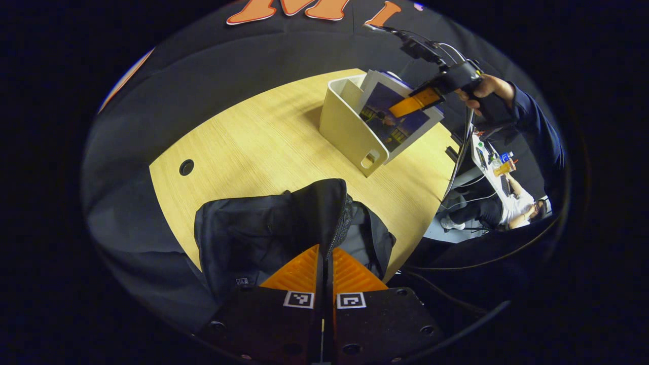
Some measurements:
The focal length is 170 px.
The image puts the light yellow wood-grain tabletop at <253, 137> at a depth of 17.6 in.
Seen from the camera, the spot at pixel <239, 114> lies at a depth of 18.5 in.
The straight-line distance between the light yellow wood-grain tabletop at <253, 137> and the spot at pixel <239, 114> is 5.6 in.
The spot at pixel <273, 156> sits 17.1 in from the camera.
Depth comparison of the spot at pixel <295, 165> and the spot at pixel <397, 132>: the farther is the spot at pixel <295, 165>.
